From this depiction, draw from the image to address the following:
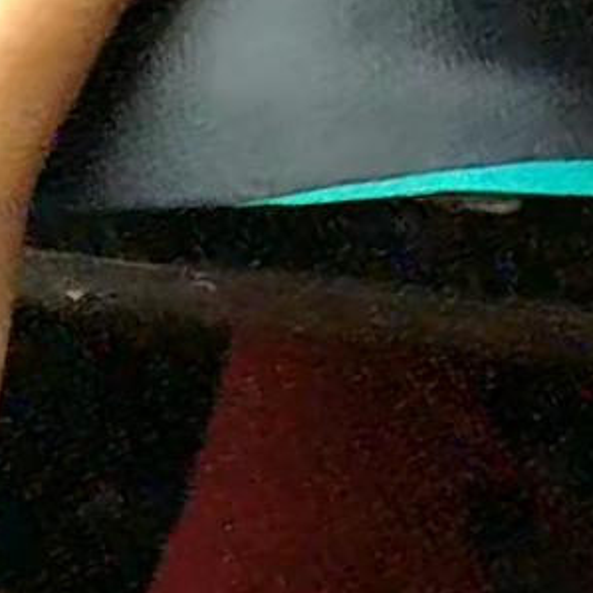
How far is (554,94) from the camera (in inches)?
12.85

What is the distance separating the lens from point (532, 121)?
1.071 feet

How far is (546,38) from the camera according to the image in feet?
1.071

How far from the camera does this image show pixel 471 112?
1.081 feet

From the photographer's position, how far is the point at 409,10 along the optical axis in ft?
1.084

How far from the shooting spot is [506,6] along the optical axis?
327mm

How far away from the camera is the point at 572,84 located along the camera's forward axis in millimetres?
326
